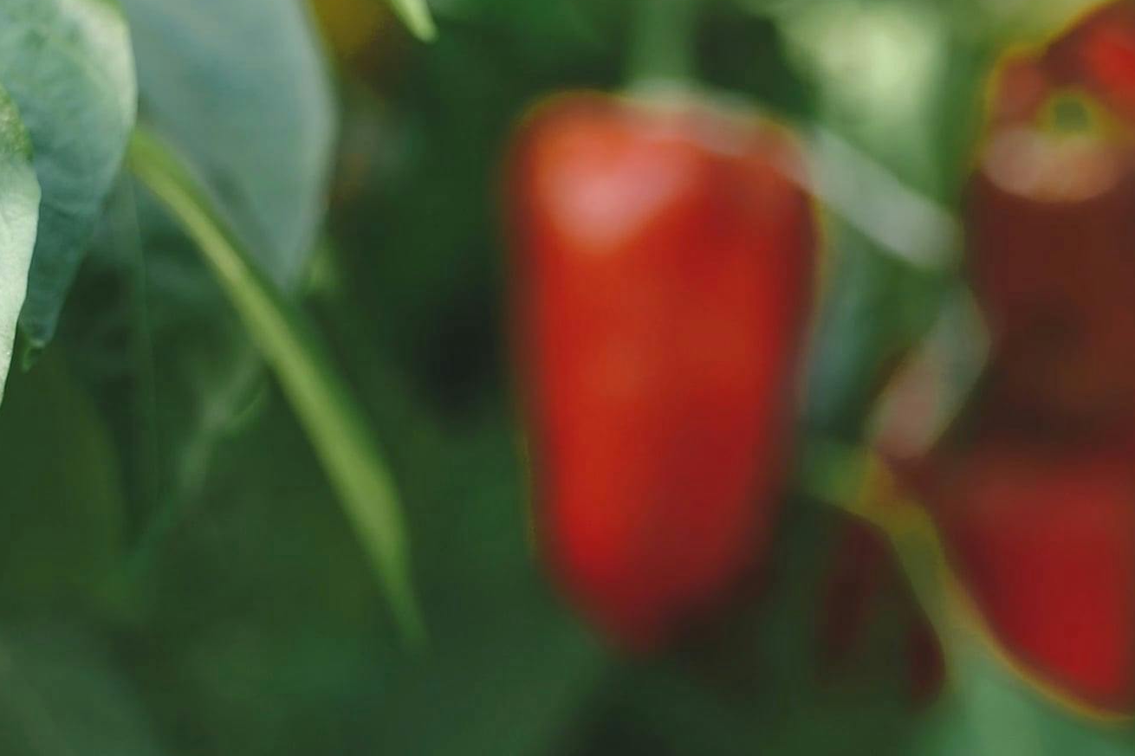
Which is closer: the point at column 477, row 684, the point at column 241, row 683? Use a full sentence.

Of the two, the point at column 477, row 684 and the point at column 241, row 683, the one nearest the camera is the point at column 477, row 684.

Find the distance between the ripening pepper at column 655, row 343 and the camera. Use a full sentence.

The estimated depth of the ripening pepper at column 655, row 343 from the camera is 22.4 inches.

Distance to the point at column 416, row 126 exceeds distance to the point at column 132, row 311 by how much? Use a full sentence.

Relative to the camera, the point at column 416, row 126 is deeper than the point at column 132, row 311 by 13.3 inches.

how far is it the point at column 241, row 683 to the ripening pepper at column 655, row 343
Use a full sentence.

The estimated distance from the ripening pepper at column 655, row 343 to the point at column 241, row 683 is 10.6 inches.

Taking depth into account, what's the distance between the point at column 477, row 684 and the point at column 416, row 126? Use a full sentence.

distance from the point at column 477, row 684 to the point at column 416, row 126 is roughly 5.3 inches

